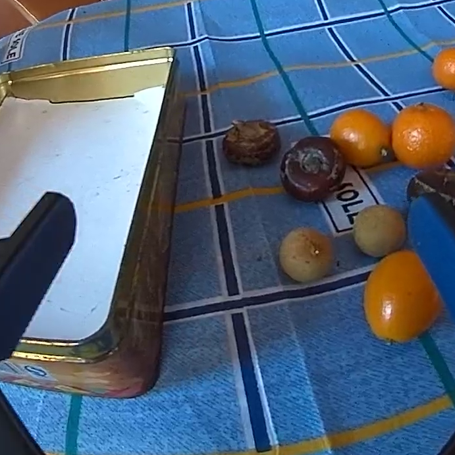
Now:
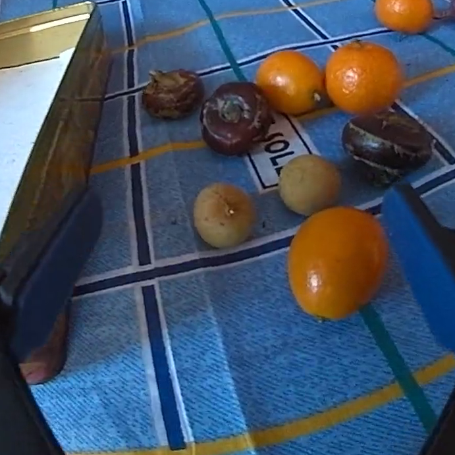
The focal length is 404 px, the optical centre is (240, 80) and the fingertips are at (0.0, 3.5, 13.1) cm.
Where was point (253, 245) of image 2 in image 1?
[330, 281]
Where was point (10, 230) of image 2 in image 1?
[128, 263]
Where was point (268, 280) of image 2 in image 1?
[343, 310]
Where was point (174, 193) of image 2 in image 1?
[258, 234]
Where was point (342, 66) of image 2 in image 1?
[407, 127]
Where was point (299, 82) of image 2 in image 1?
[368, 139]
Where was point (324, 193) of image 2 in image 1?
[393, 239]
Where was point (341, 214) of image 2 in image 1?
[409, 256]
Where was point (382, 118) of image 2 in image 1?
[442, 174]
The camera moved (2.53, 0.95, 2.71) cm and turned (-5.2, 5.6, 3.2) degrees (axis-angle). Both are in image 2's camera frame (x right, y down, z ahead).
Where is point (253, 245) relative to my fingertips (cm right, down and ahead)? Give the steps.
Match in image 1: (330, 281)
Lens distortion: too large to triangulate
Depth by eye: about 16.0 cm
Right of the camera: about 0.5 cm
Down from the camera: about 6.9 cm
Offset = (right, down, depth) - fingertips = (0.5, 6.9, 16.0) - (0.0, 3.5, 13.1) = (0.5, 3.4, 2.9) cm
Is that point where the fingertips would close? no
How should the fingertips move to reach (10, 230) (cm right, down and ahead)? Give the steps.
Match in image 1: (128, 263)
Lens distortion: too large to triangulate
Depth by eye: about 11.7 cm
Right of the camera: about -8.0 cm
Down from the camera: about 5.2 cm
Offset = (right, down, depth) - fingertips = (-8.0, 5.2, 11.7) - (0.0, 3.5, 13.1) = (-8.0, 1.7, -1.4) cm
Is that point where the fingertips would close? no
